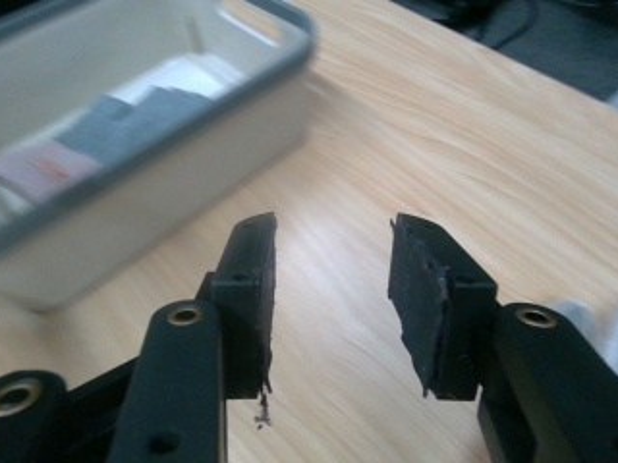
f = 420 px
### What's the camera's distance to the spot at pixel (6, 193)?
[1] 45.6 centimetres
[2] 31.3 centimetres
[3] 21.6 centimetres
2

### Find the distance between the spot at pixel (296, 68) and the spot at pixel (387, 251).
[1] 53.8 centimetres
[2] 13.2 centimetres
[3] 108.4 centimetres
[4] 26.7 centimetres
2

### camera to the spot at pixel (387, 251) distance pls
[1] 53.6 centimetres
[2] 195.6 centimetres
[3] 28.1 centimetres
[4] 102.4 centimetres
3

